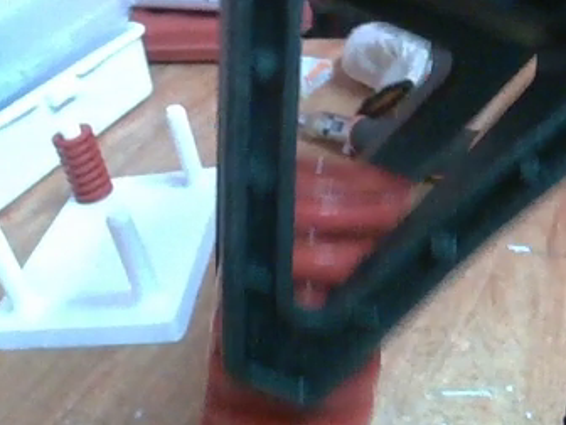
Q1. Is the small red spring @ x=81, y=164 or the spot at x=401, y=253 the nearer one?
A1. spot at x=401, y=253

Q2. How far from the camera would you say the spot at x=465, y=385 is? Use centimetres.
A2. 30.5

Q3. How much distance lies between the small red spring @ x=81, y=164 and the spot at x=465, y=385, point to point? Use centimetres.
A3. 29.2

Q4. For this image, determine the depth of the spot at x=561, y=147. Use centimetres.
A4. 8.3

